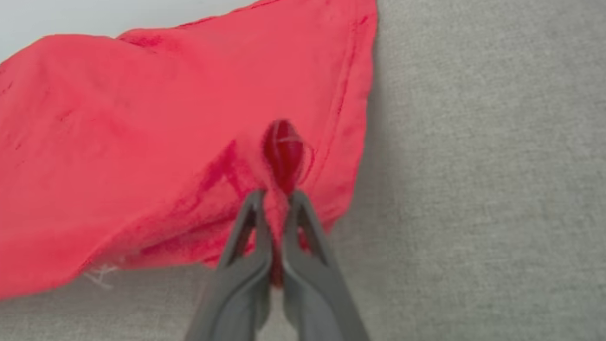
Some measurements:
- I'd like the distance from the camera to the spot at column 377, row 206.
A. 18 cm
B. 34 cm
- A
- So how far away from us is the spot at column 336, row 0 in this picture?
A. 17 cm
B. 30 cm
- B
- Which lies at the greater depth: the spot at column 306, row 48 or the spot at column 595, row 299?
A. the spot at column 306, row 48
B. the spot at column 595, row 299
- A
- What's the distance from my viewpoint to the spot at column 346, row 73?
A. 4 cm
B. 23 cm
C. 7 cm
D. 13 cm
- B
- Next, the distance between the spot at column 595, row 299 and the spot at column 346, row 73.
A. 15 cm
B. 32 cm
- A
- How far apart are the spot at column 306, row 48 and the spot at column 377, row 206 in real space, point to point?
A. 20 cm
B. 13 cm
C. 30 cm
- B
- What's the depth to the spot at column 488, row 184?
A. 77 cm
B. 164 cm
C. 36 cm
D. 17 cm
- D
